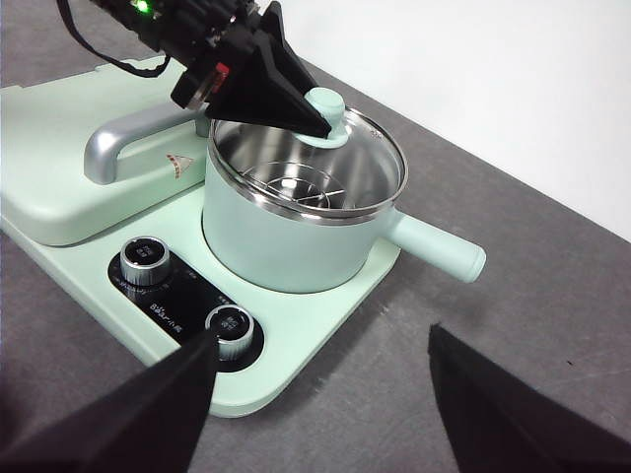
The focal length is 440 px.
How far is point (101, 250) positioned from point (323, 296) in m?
0.175

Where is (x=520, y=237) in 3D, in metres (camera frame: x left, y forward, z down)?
(-0.257, 0.583, 0.004)

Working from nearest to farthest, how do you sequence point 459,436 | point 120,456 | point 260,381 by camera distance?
point 120,456, point 459,436, point 260,381

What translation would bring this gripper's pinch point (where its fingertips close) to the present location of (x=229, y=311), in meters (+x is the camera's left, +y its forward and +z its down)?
(0.067, 0.186, 0.024)

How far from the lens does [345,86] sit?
2.547ft

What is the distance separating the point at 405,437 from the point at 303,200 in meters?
0.212

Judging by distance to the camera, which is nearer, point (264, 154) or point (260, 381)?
point (260, 381)

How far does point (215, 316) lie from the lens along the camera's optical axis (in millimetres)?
303

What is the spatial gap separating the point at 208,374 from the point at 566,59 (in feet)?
2.145

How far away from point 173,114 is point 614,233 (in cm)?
62.2

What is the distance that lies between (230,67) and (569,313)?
446 mm

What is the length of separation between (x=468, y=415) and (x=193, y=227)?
32.3cm

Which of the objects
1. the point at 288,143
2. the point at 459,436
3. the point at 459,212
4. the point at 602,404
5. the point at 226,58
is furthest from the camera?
the point at 459,212

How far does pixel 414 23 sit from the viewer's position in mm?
683

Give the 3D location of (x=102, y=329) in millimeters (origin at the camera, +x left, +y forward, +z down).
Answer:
(176, 356, 75)

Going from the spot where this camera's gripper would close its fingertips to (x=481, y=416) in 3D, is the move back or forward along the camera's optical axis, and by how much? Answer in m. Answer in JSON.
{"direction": "back", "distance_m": 0.034}

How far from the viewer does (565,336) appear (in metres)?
0.477

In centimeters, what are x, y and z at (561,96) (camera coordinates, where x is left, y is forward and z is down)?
(-32.7, 61.5, -19.2)

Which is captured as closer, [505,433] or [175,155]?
[505,433]

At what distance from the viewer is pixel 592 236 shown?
24.66 inches

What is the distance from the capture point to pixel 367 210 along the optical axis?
312 mm

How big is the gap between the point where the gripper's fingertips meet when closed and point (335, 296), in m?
0.244

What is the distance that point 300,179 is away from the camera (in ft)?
1.327

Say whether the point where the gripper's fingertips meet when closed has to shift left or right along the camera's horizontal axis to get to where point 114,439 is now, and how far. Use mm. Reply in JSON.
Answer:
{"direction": "left", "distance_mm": 35}

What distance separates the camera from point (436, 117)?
0.727m

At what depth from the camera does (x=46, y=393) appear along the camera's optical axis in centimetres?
31.3

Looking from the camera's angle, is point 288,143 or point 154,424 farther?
point 288,143
